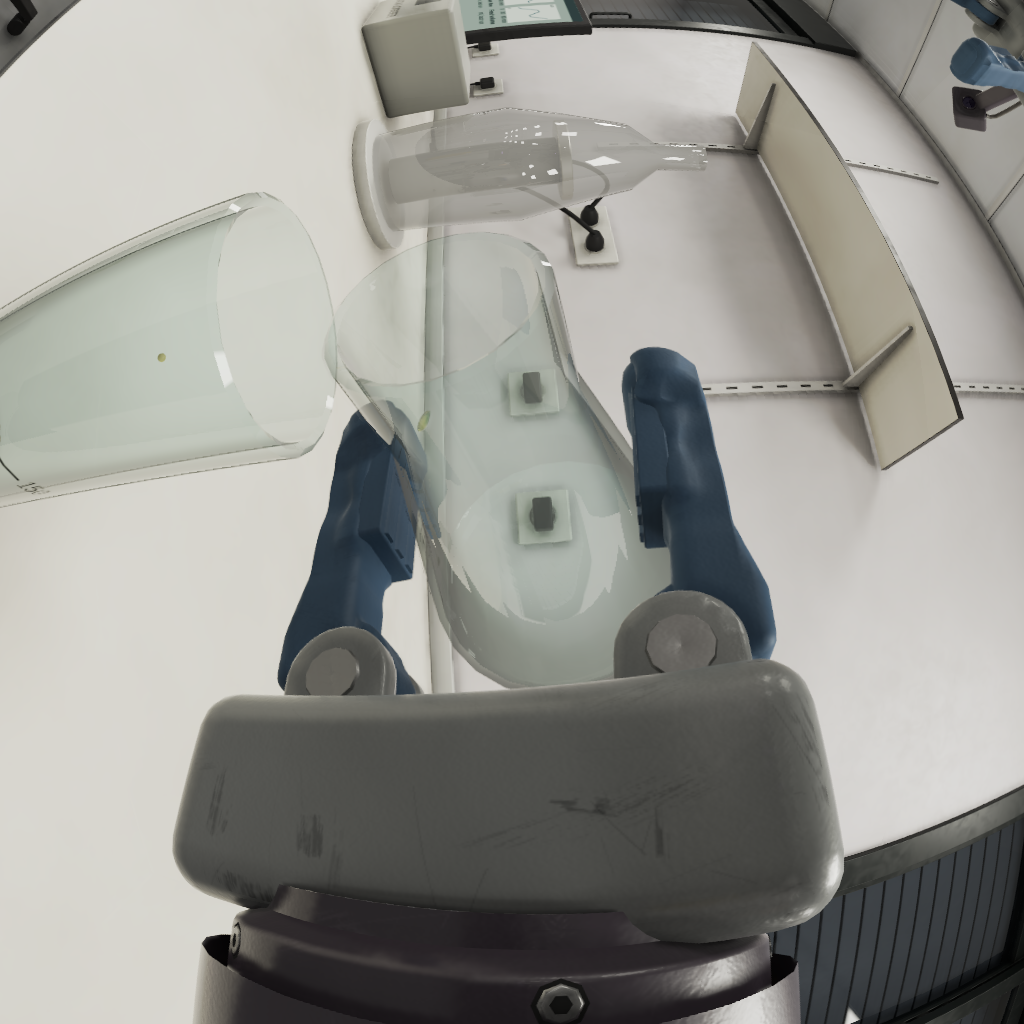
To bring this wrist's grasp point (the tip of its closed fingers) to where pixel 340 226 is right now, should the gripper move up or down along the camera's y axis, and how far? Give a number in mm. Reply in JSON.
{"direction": "up", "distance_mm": 299}

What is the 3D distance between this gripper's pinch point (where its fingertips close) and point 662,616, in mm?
67

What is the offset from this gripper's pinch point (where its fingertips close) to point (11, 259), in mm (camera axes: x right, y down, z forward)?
(-205, -80, 9)

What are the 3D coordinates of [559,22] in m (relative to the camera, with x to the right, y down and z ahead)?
(0.093, -0.961, 0.731)

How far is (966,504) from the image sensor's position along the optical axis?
77.1 centimetres

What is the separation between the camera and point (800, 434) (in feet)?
2.75

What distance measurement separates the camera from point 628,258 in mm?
960

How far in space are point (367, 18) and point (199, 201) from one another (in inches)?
25.69

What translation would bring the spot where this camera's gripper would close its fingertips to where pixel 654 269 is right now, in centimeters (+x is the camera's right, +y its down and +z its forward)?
(27.9, -45.4, 82.7)

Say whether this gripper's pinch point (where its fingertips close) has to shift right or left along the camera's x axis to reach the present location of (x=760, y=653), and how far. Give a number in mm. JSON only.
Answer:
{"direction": "right", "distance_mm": 32}

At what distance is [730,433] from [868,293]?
1.239 ft

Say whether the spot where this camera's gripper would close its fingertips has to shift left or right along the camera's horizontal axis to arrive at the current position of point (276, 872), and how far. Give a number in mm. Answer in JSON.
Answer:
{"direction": "left", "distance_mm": 25}

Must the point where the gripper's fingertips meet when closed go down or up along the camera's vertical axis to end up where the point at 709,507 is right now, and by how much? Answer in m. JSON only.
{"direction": "down", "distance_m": 0.022}

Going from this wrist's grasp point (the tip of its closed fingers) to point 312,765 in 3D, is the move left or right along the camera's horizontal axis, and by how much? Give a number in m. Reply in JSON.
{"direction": "left", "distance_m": 0.022}

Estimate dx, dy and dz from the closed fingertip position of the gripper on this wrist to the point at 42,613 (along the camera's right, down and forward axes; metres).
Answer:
(-0.192, 0.063, 0.033)

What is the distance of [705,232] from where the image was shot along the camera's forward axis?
3.165 feet

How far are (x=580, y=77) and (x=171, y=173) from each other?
143.8cm

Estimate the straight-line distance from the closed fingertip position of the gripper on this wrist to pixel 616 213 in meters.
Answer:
1.09

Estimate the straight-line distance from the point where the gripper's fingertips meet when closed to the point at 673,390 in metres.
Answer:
0.04

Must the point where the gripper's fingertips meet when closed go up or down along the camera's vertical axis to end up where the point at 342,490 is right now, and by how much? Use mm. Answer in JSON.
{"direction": "down", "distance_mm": 18}
